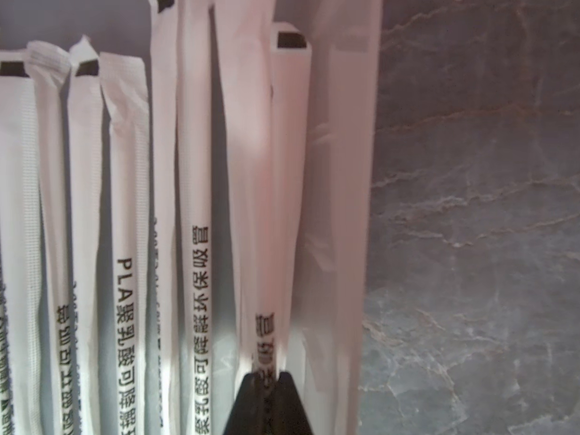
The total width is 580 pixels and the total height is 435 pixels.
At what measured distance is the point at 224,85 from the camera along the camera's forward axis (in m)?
0.099

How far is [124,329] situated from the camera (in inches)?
4.34

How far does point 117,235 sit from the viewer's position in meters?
0.105

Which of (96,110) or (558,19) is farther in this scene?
(558,19)

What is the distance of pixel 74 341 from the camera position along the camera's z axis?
0.355ft

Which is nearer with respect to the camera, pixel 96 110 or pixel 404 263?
pixel 96 110

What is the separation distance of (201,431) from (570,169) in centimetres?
17.7

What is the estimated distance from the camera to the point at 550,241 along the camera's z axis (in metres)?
0.143

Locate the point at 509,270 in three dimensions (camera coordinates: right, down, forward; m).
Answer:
(0.091, 0.021, 0.142)

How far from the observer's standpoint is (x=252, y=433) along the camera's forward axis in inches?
2.82

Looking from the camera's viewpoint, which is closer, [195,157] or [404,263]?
[195,157]

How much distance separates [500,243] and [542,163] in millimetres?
34

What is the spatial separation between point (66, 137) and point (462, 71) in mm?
146

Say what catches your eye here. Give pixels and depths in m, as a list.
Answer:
- straws (13, 229): 0.097 m

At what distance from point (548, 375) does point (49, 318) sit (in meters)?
0.205

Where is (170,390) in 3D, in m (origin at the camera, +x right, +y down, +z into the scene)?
(-0.045, 0.061, 0.117)

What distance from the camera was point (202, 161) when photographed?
10.7 centimetres

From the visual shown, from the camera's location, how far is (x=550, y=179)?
0.457 feet
